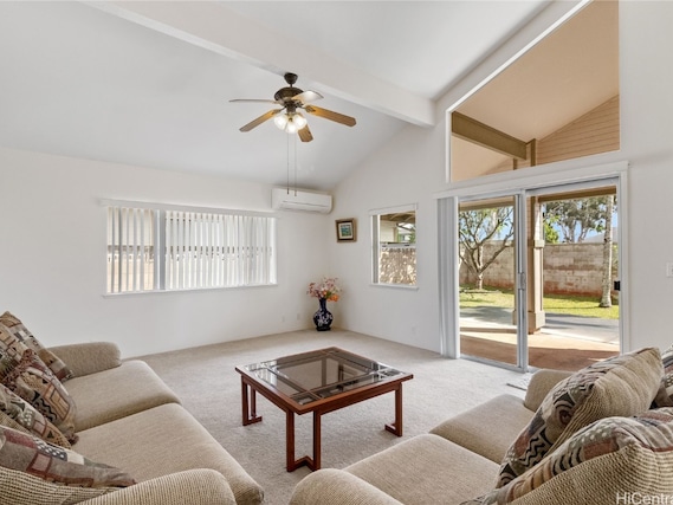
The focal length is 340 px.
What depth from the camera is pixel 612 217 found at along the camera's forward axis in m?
3.32

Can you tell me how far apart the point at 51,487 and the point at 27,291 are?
392 centimetres

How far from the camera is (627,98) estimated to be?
3014 mm

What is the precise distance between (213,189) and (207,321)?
6.29ft

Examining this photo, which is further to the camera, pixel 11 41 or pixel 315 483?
pixel 11 41

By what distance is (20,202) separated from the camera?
3655 mm

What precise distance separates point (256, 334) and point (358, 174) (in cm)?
310

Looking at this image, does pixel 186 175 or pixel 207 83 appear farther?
pixel 186 175

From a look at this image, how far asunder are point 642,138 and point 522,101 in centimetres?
127

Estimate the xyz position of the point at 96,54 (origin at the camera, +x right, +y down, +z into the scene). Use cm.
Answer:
(-205, -168, 287)

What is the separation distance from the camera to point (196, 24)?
99.3 inches

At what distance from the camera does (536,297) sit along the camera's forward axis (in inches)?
160

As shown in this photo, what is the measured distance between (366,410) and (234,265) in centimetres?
325

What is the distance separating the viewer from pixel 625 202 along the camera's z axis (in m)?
3.02

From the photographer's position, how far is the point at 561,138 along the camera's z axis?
343cm

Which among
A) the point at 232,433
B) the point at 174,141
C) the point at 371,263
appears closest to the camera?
the point at 232,433

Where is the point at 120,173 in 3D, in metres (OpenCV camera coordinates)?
(-2.72, -1.00, 4.24)

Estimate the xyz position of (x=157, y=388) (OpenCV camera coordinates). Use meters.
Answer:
(-1.10, 0.84, 2.08)

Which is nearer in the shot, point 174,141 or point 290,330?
point 174,141

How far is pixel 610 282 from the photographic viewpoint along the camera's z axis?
3.42 m

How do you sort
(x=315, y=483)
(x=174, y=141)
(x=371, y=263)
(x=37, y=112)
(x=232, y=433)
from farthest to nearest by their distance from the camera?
(x=371, y=263)
(x=174, y=141)
(x=37, y=112)
(x=232, y=433)
(x=315, y=483)

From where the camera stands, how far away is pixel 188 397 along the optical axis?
3.08m

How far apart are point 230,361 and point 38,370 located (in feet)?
8.41
